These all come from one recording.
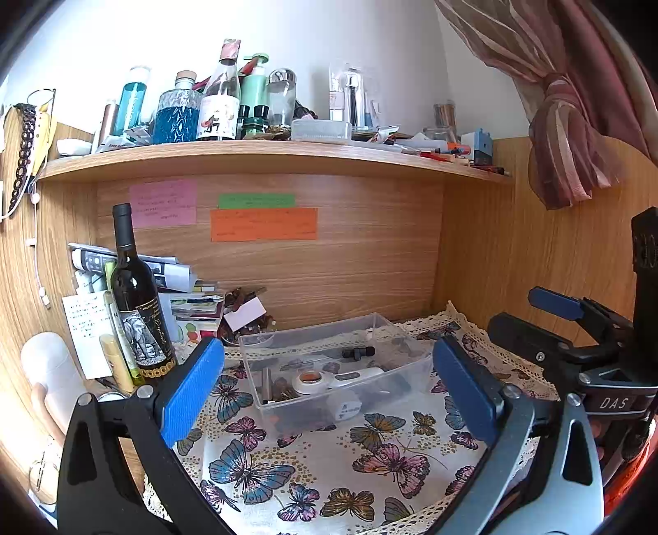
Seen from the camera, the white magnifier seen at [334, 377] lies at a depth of 13.9 in.
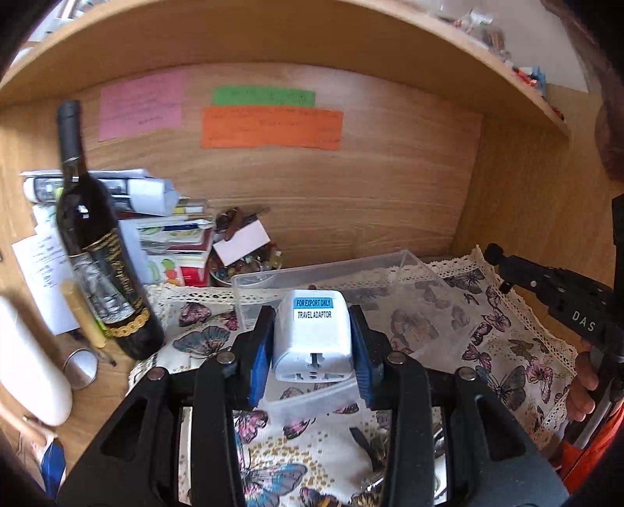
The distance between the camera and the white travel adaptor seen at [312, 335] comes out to 3.5 in.
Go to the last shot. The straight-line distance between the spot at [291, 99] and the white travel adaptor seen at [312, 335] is 12.5 in.
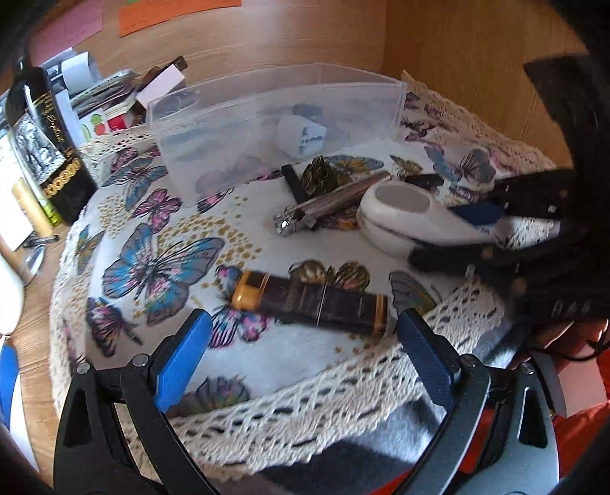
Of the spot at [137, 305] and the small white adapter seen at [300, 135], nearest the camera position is the spot at [137, 305].
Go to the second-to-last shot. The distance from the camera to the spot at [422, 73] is 8.2 in.
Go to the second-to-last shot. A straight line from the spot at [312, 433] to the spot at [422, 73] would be 16.2 in long.
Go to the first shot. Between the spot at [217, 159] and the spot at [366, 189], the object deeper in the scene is the spot at [366, 189].
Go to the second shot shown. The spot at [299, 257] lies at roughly 17.0 in from the camera.
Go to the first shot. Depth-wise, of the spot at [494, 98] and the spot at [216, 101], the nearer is the spot at [216, 101].
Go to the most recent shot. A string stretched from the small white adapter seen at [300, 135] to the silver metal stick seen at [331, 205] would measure 3.1 in.
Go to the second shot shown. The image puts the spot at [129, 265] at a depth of 7.6 in.
